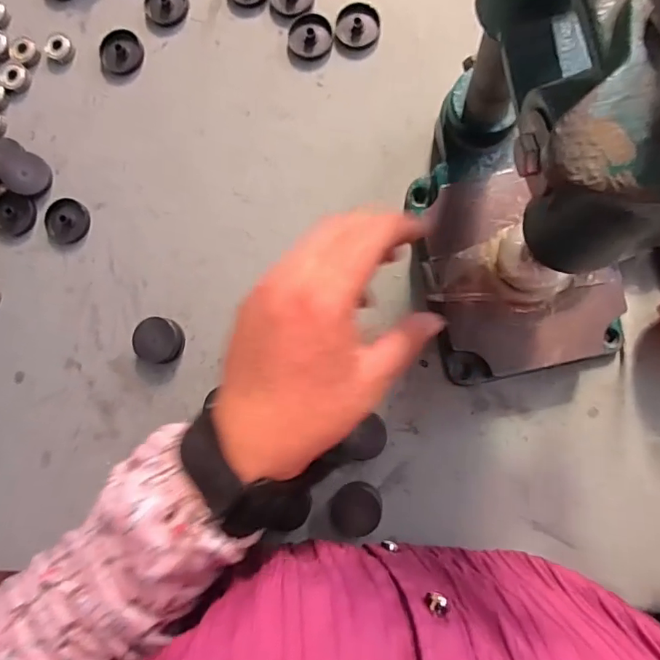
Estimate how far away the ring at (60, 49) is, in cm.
37.5
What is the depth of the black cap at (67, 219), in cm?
36.7
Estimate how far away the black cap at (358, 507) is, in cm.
33.1
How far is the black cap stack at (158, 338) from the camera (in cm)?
35.1
